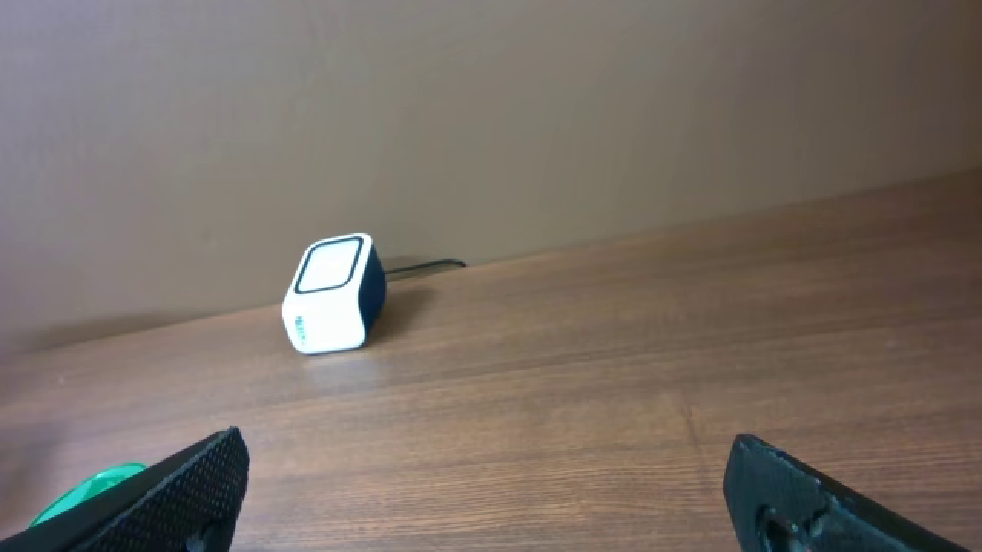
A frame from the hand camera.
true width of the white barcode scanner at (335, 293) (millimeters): 115
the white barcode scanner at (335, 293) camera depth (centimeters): 51.3
